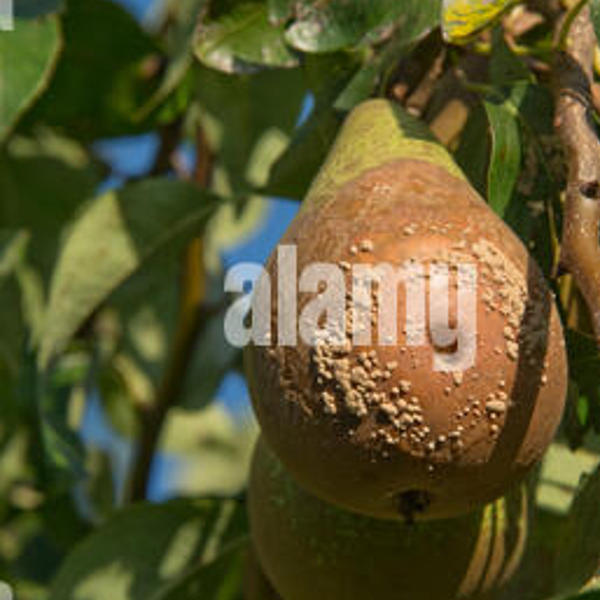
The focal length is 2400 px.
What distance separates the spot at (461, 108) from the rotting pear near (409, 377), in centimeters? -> ~13.2 cm
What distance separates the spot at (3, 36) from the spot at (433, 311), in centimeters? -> ~26.4 cm
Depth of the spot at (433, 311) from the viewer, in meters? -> ~0.533 m
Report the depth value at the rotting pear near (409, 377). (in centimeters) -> ~53.1 cm
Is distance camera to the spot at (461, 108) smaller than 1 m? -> yes
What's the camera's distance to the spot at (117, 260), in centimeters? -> ~77.3 cm
